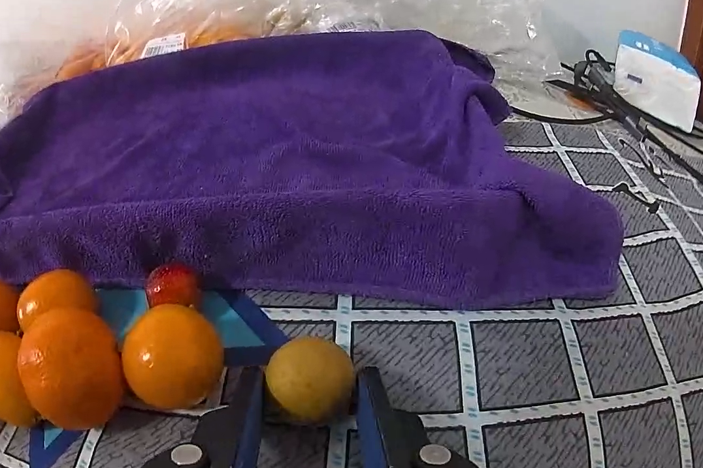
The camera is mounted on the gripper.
**Which lies at the greater depth: the purple towel or the yellow round fruit?**
purple towel

**For a 1.2 centimeters opening, is the yellow round fruit narrow enough?**
No

